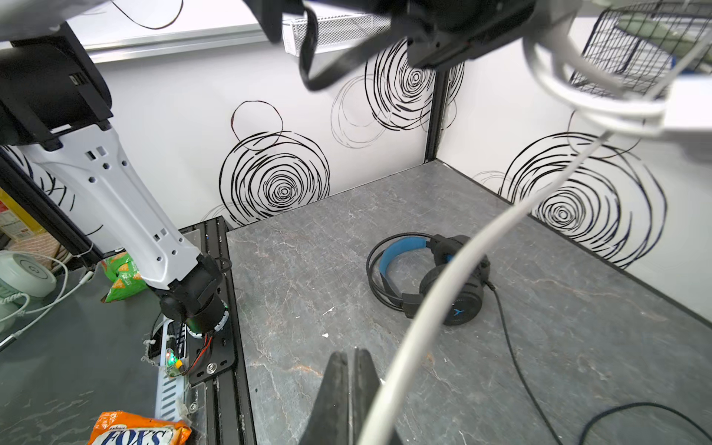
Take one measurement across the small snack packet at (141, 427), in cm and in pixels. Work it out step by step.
Real span ≈ 12.9 cm
Opposite edges: (93, 427), (189, 427)
Span in pixels = 189 - 93 = 96 px
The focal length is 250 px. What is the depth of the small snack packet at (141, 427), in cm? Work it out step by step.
Distance from the camera = focal length · real span / span in pixels = 250 · 12.9 / 96 = 33.6 cm
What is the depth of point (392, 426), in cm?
6.0
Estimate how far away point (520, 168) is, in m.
0.665
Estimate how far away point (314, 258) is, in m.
0.571
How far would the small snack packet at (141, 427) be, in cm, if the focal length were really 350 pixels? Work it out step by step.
Distance from the camera = focal length · real span / span in pixels = 350 · 12.9 / 96 = 47.0 cm
